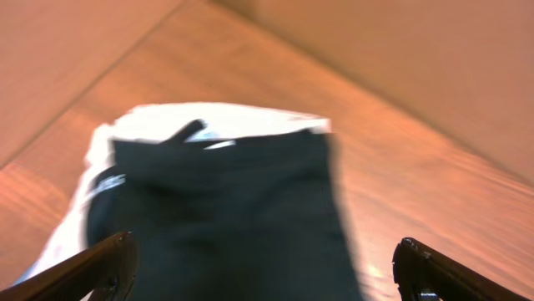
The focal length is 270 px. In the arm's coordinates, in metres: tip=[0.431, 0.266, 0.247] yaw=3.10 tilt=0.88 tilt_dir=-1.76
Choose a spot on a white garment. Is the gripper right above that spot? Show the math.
White garment: at (151, 122)
Where the gripper would land: (227, 263)
Offset right in the image ≈ -0.117 m
Offset up in the image ≈ 0.174 m
Image right, in the arm's axes = (cos(yaw), sin(yaw)) = (cos(3.10), sin(3.10)) = (-0.999, 0.042)
Image up, in the arm's axes = (-sin(yaw), cos(yaw)) = (-0.042, -0.999)
Move = offset right · image right + offset up · image up = -0.117 · (-0.999, 0.042) + 0.174 · (-0.042, -0.999) = (0.110, -0.179) m
Goal = tip + move = (0.431, 0.266) + (0.110, -0.179) = (0.541, 0.087) m
Distance to move = √(0.110² + (-0.179)²) = 0.210 m
Lined up (within 0.02 m)? 0.210 ≥ 0.02, so no
